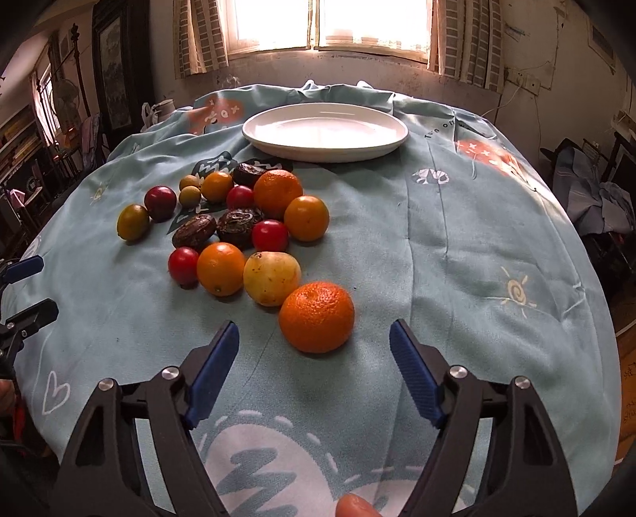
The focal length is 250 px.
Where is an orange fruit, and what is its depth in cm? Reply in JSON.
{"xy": [317, 316], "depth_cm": 12.9}
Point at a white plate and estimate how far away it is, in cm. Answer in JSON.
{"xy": [312, 131], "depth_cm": 37.0}
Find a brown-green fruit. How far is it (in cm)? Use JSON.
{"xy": [133, 221], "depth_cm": 20.5}
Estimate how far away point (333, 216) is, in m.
0.22
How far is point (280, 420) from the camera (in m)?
0.11
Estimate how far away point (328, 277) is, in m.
0.18
